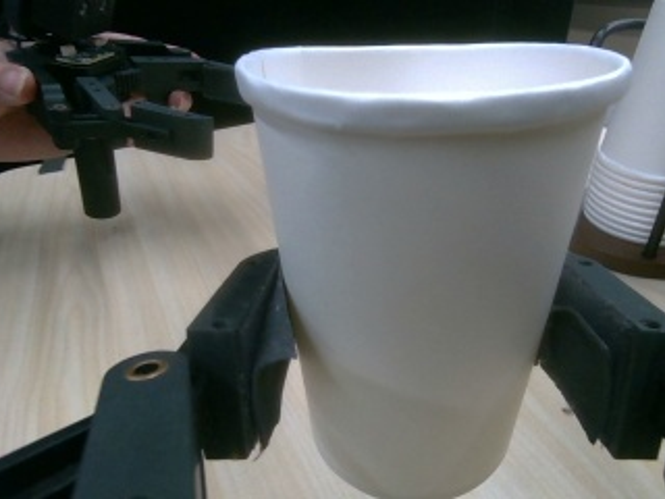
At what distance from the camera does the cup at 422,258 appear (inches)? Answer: 2.3
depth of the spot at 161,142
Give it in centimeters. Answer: 24.2
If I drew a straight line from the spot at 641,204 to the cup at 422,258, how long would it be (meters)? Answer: 0.258
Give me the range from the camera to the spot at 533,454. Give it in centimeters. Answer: 16.9
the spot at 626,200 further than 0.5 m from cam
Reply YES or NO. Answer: NO
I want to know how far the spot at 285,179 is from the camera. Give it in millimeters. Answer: 63
